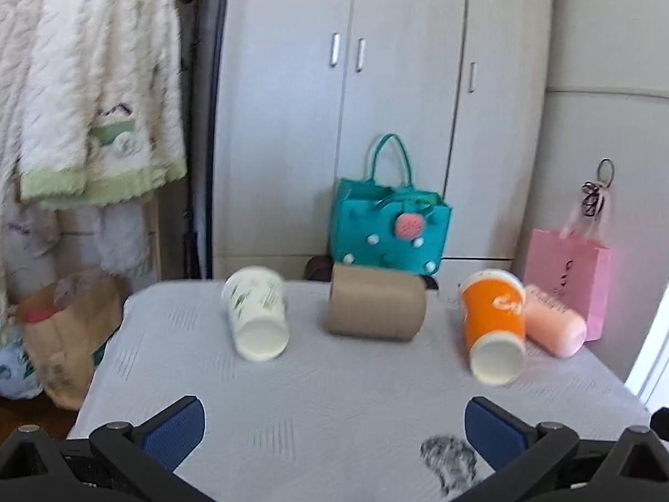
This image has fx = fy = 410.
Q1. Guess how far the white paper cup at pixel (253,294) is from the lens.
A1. About 0.406 m

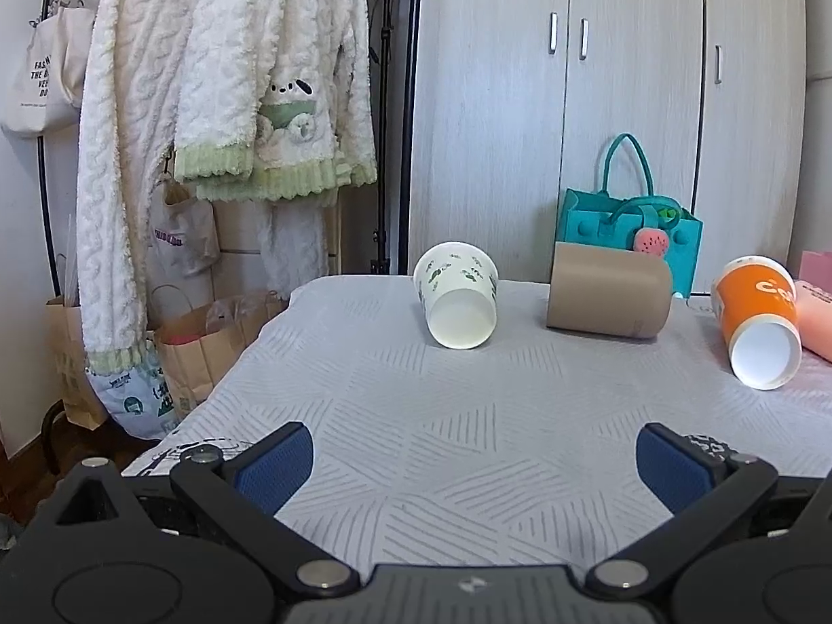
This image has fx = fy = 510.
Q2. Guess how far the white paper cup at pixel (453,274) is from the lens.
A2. About 0.396 m

